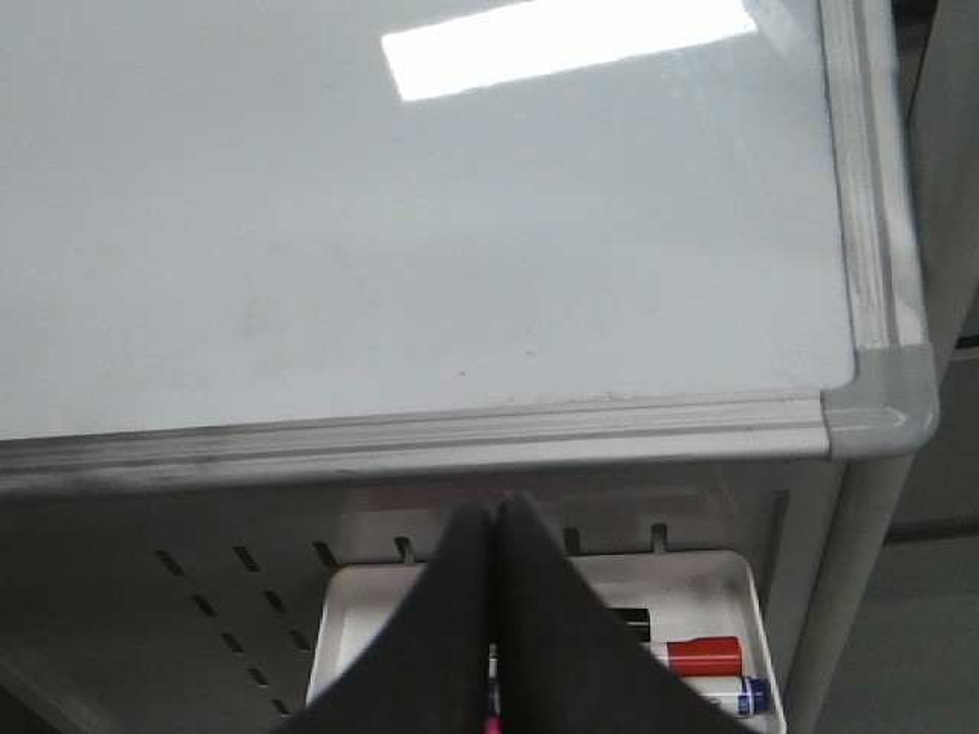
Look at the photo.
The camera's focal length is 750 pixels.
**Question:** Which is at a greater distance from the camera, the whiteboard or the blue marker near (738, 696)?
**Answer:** the blue marker

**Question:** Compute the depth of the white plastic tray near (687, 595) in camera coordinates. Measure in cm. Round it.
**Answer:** 35 centimeters

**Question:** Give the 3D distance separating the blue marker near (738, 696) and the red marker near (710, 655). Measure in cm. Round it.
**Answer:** 2 centimeters

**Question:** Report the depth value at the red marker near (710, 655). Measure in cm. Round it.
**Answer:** 33 centimeters

